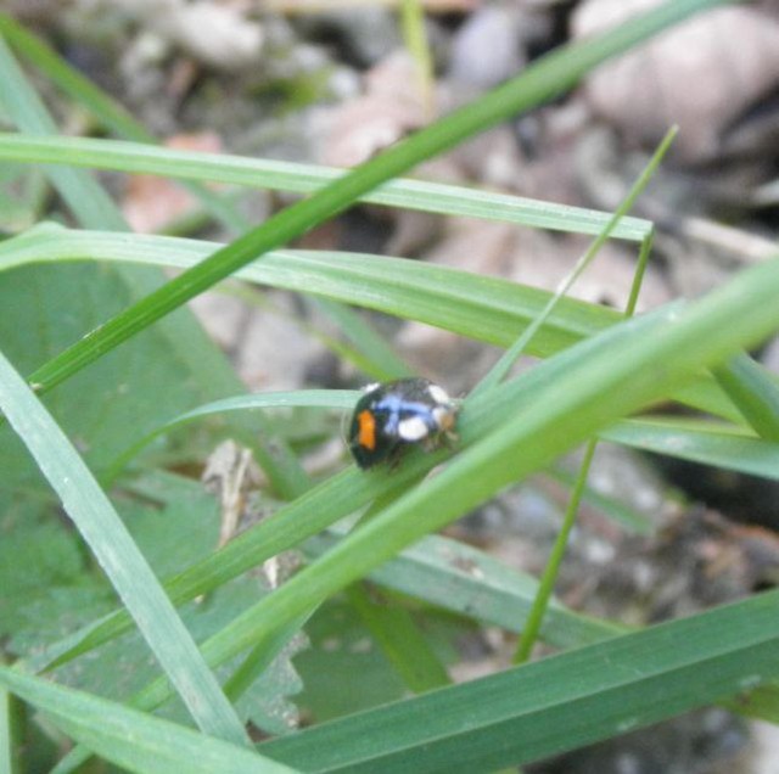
depth of the green grass blade at (365, 489)
[a] 9 cm
[b] 4 cm
[c] 6 cm
Answer: a
Estimate the distance from the camera to the shiny beetle shell.
[a] 67 cm
[b] 18 cm
[c] 9 cm
[d] 34 cm
Answer: c
